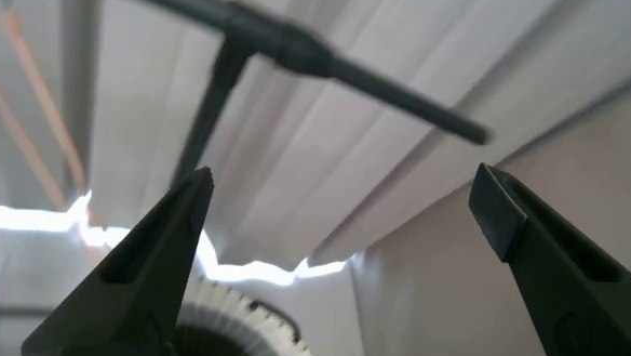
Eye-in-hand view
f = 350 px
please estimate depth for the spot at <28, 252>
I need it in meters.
It's 0.99 meters away.
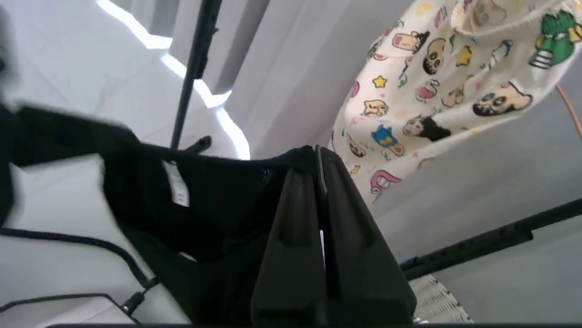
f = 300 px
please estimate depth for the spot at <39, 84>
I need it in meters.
It's 0.97 meters away.
